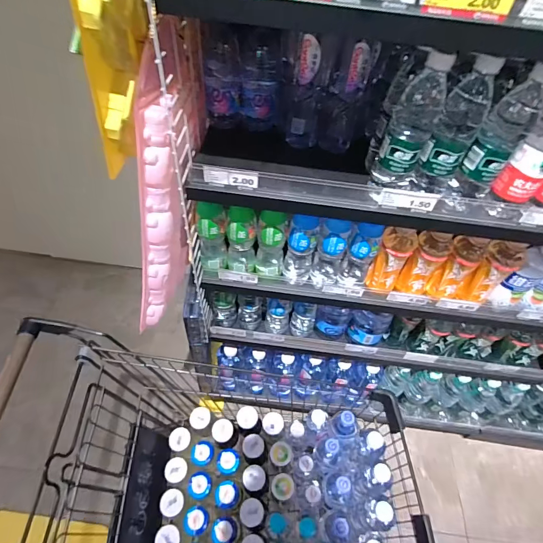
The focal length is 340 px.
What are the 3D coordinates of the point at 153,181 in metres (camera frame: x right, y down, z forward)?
(-0.177, -0.135, 0.518)

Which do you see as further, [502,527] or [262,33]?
[502,527]

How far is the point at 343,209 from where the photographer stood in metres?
0.604

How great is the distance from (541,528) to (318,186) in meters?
1.363

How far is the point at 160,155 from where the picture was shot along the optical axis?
0.501 metres

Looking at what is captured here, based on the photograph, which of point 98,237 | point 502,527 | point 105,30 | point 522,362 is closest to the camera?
point 105,30

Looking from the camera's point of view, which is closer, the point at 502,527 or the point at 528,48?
the point at 528,48

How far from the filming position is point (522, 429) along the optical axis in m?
1.189

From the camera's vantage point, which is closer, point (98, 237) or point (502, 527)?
point (502, 527)

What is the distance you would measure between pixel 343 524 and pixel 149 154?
0.730 m

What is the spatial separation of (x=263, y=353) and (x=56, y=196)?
1.307 m

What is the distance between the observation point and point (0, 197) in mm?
1599

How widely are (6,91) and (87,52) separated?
52.11 inches

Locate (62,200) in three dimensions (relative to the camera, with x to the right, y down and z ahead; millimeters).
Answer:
(-1011, -343, 1666)

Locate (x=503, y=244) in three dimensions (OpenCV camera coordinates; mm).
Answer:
(450, -52, 667)

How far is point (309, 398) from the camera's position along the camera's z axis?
3.860 ft

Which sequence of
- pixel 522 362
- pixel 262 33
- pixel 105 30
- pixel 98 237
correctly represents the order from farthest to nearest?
1. pixel 98 237
2. pixel 522 362
3. pixel 262 33
4. pixel 105 30

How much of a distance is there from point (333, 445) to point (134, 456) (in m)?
0.416

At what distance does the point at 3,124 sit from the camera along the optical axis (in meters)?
1.383

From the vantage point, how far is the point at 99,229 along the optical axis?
1766mm

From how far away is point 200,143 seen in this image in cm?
65.3

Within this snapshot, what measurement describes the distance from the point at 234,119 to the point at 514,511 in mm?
1486

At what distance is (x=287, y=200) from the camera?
0.613 m
